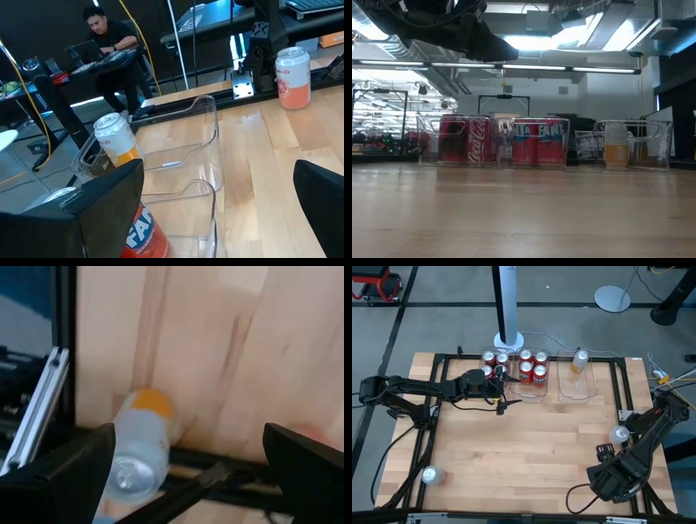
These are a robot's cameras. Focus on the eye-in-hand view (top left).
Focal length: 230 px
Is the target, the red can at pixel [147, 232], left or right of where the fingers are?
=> left
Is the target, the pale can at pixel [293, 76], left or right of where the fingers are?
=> right
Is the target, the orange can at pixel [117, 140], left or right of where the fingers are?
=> left
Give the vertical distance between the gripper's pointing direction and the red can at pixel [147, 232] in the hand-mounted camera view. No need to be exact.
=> 15 cm down
